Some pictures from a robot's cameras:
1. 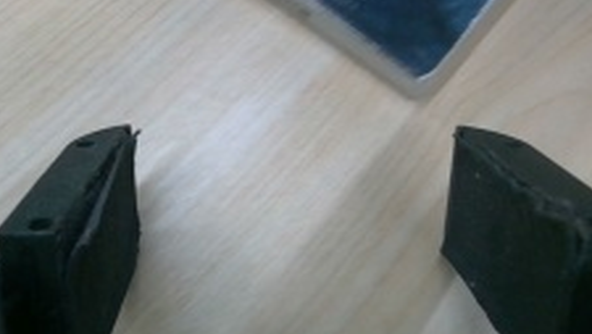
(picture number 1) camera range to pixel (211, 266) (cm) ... 10.7
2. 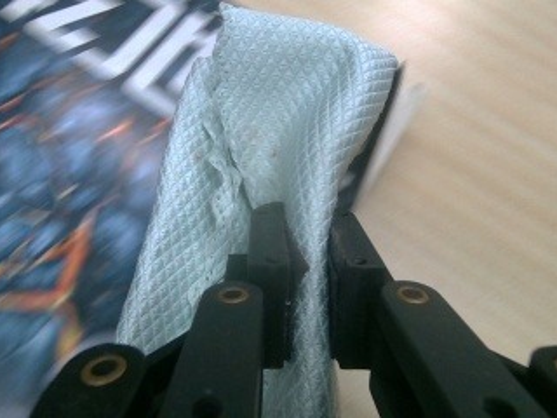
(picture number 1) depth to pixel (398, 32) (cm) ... 12.2
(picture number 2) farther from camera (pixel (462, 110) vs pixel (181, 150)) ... pixel (462, 110)
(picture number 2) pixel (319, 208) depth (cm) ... 8.7
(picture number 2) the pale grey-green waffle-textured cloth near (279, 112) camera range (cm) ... 10.6
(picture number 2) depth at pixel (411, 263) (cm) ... 12.8
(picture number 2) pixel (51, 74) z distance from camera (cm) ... 12.7
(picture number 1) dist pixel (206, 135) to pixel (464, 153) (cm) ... 5.1
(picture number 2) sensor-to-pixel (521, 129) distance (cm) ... 15.2
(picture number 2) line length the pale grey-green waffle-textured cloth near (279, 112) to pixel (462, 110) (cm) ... 8.7
